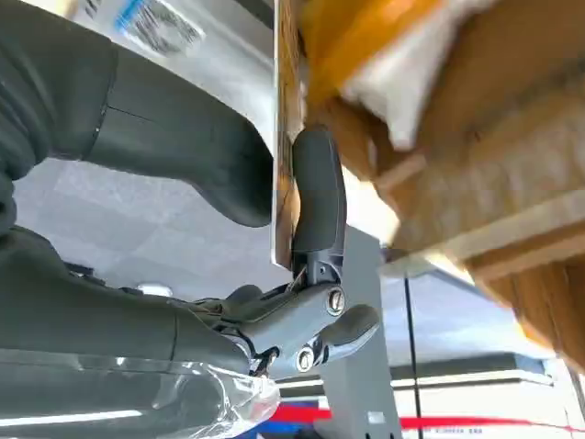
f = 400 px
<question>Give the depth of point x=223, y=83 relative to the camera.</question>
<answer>6.2 in</answer>
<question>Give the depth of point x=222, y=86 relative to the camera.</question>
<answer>6.3 in</answer>
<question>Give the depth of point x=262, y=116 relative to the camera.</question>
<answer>6.8 in</answer>
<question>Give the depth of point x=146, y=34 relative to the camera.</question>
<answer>5.7 in</answer>
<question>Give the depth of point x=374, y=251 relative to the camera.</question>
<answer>56.2 in</answer>
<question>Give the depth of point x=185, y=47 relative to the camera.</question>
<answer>5.8 in</answer>
